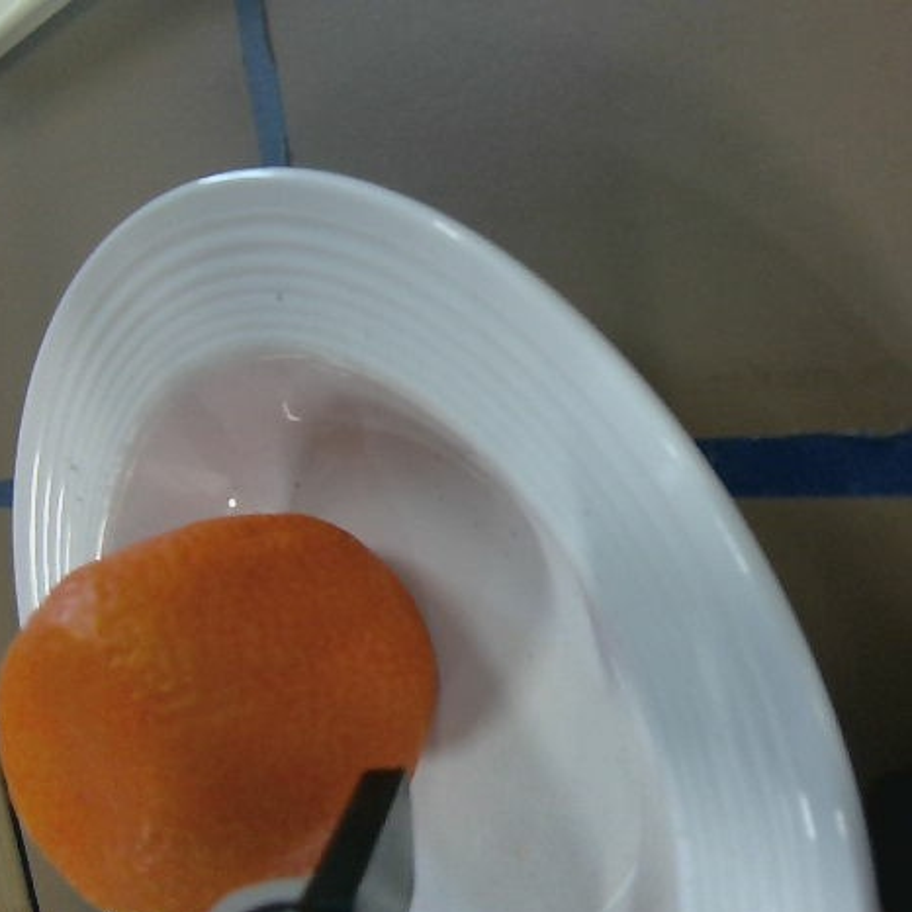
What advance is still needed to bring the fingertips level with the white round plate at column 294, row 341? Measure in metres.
0.007 metres forward.
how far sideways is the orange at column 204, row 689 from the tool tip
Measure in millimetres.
Around 70 millimetres left.
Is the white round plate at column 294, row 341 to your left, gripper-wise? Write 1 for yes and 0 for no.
1
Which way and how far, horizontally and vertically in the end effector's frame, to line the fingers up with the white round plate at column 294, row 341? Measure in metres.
Shift 0.062 metres left and 0.081 metres up.
